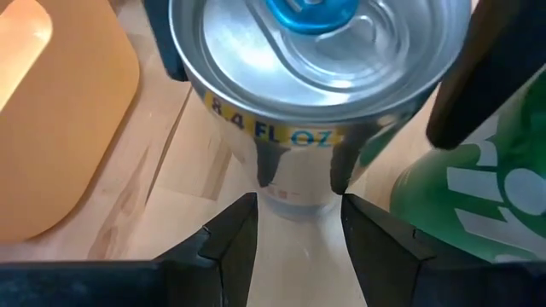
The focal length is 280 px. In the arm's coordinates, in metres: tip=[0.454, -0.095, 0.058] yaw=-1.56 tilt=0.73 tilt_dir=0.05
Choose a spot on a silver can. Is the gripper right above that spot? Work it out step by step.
Silver can: at (320, 77)
Going straight down, the gripper lands at: (300, 204)
Error right in the picture ≈ 0.001 m
Error up in the picture ≈ 0.014 m
Picture right, in the arm's axes = (cos(yaw), sin(yaw)) = (cos(-1.56), sin(-1.56)) = (0.011, -1.000)
Picture up, in the arm's axes = (-sin(yaw), cos(yaw)) = (1.000, 0.011)
Move = error right × picture right + error up × picture up = 0.001 × (0.011, -1.000) + 0.014 × (1.000, 0.011) = (0.014, -0.001) m
Goal = tip + move = (0.454, -0.095) + (0.014, -0.001) = (0.468, -0.096) m
Length of the move = √(0.014² + (-0.001)²) = 0.014 m
Lined up (within 0.02 m)? 0.014 < 0.02, so yes
